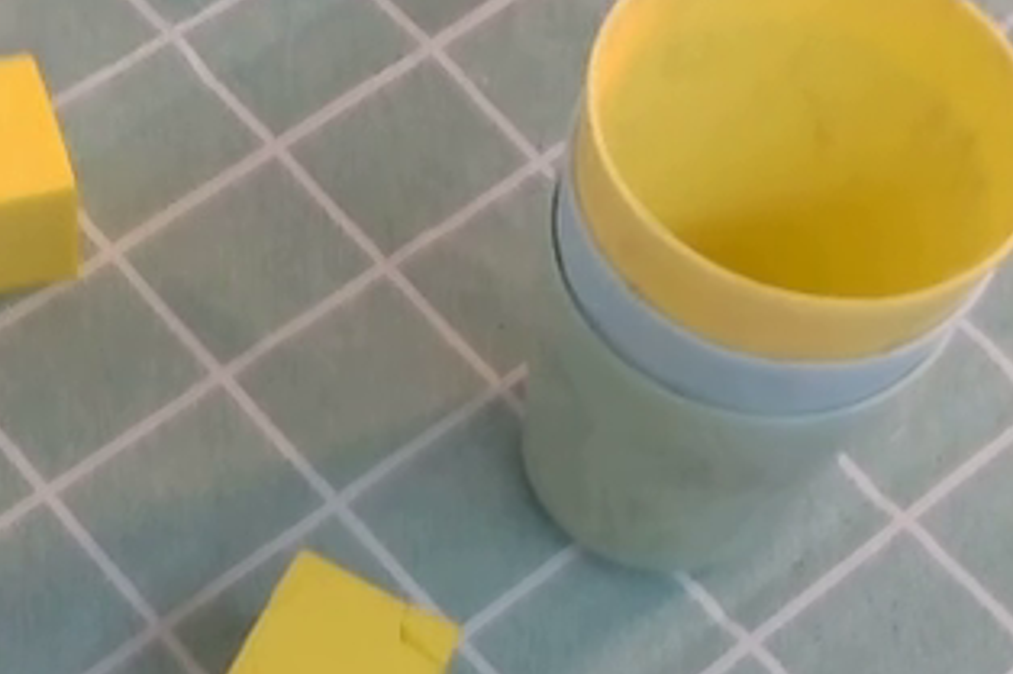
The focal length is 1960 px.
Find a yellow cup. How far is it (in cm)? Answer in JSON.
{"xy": [808, 137], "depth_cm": 36.6}
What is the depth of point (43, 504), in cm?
41.8
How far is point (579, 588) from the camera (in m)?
0.42
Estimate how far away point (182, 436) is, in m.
0.43
